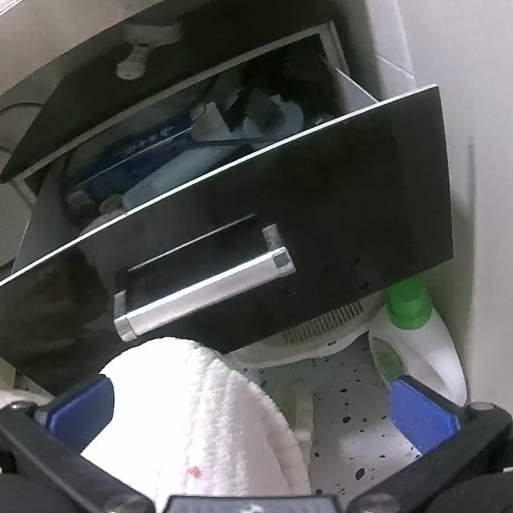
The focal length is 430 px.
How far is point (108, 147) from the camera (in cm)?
56.6
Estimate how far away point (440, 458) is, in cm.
7.0
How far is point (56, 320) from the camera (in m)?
0.342
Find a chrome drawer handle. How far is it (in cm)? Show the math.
Location: (270, 266)
Edge pixels: (114, 321), (285, 247)
Span in the image = √((285 - 114)² + (321 - 247)²) = 186 px
Physical span ≈ 13.5 cm
Depth = focal length × physical span / span in the image = 430 × 13.5 / 186 = 31.2 cm
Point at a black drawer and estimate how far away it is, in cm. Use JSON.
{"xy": [350, 196], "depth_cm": 31.8}
